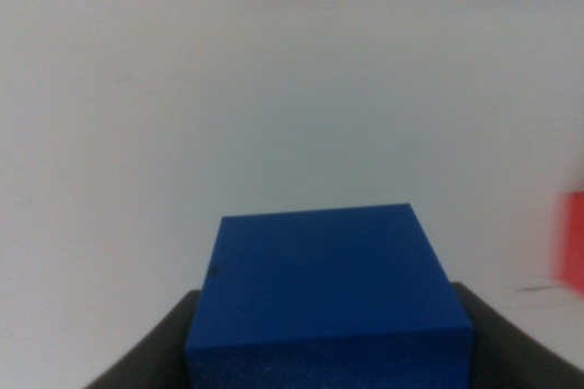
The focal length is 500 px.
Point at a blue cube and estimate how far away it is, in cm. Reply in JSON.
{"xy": [331, 319], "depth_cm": 9.2}
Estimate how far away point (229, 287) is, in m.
0.104
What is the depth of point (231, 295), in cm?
10.1
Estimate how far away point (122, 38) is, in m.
0.236
